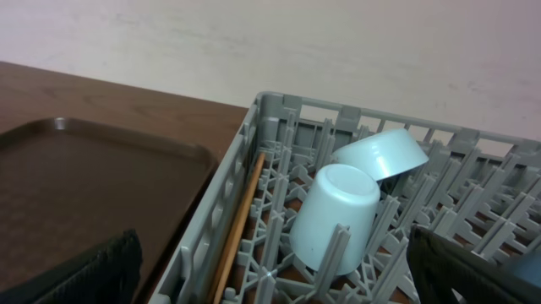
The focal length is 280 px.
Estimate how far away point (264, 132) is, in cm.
45.5
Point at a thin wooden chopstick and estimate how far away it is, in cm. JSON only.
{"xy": [235, 233], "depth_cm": 28.4}
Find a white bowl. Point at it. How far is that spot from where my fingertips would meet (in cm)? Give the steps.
Where the fingertips would meet: at (267, 251), depth ≈ 9.5 cm
White bowl: at (385, 154), depth ≈ 29.9 cm
Forward = object depth - fingertip depth = 29.9 - 9.5 = 20.4 cm
Right of the fingertips ≈ 12.9 cm
Down from the fingertips ≈ -3.0 cm
Straight-line distance = √(forward² + right² + down²) = √(20.4² + 12.9² + (-3.0)²) = 24.3 cm
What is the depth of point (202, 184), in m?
0.365
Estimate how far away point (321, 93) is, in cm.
57.8
